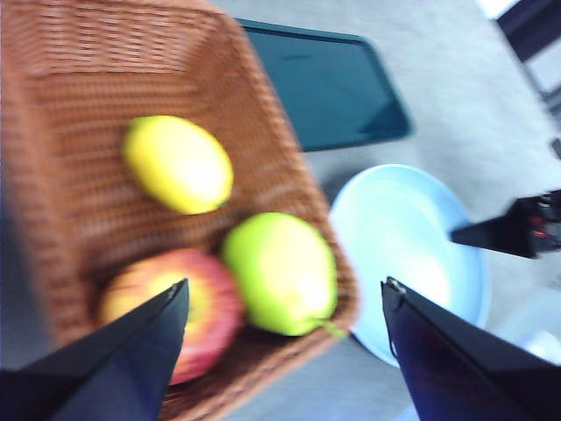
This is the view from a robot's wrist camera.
(1) Estimate how far the basket at column 106, row 175 sits to the left or right of the gripper tips. [cm]
Solution: left 13.0
